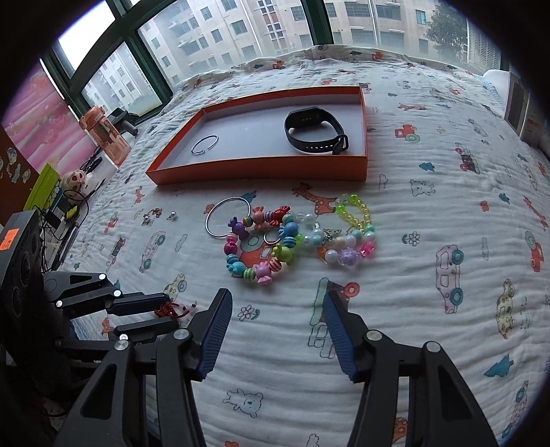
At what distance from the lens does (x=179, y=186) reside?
263 mm

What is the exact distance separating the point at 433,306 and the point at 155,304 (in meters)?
0.218

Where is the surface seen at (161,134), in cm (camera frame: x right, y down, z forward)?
(-27.8, -25.0, 41.5)

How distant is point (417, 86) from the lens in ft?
0.863

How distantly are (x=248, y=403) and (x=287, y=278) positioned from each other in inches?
3.80

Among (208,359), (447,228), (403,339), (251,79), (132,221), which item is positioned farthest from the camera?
(251,79)

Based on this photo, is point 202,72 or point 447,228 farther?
point 202,72

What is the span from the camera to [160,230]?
228 mm

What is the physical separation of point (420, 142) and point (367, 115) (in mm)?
90

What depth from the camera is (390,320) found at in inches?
4.60

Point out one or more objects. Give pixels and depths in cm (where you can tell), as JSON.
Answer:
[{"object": "candy-bead bracelets", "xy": [261, 244]}, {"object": "orange tray", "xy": [261, 170], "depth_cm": 20.8}]

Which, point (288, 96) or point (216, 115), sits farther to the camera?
point (216, 115)

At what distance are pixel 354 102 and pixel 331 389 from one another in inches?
13.90

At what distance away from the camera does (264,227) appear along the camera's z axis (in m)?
0.183

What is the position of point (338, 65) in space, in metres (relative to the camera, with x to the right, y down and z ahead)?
(0.151, -0.421, 0.370)

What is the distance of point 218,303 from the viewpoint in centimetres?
10.1

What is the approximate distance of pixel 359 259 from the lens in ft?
0.479

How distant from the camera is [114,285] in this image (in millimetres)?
204
